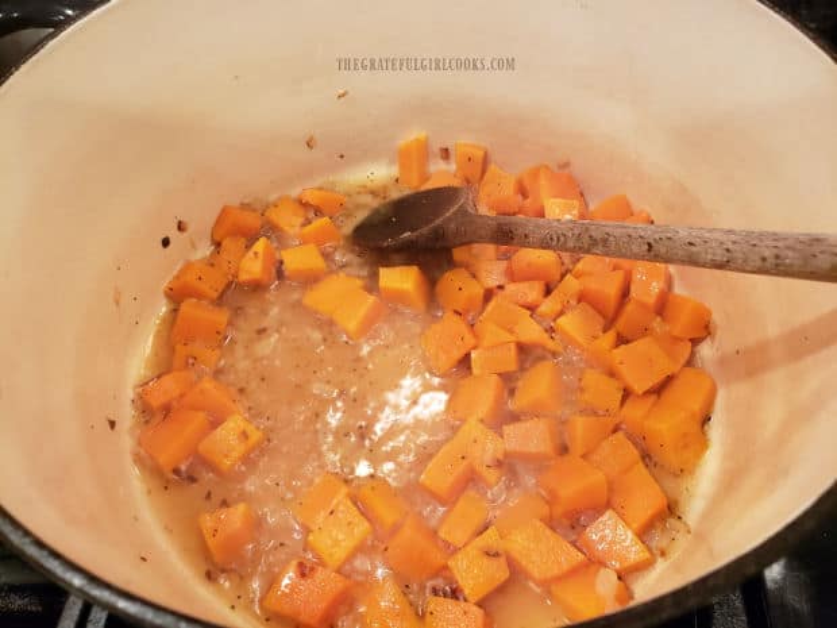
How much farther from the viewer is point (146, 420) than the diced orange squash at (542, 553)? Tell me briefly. 0.048m farther.
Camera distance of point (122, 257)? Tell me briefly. About 0.374m from the camera.
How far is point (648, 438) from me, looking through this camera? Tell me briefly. Approximately 0.341m.
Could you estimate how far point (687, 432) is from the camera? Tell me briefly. I'd say 0.341m.
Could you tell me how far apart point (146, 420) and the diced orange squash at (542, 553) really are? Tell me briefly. Around 0.139m.
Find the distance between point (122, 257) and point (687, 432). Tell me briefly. 0.197m or so.
